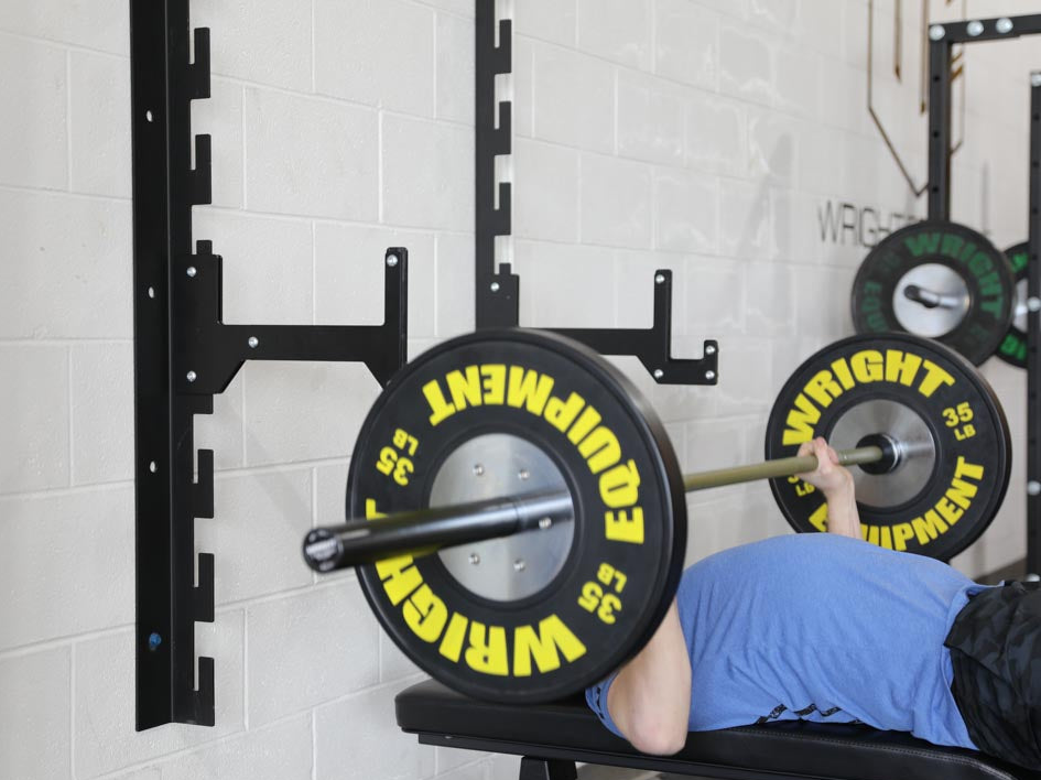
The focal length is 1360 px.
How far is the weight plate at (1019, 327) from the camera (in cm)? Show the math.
Edges: (1018, 243), (1015, 367)
True span: about 35.0 cm
Apparent span = sqrt((1018 - 1015)^2 + (367 - 243)^2) = 124 px
Distance from the camera = focal length * true span / apparent span = 1360 * 35.0 / 124 = 383.9 cm
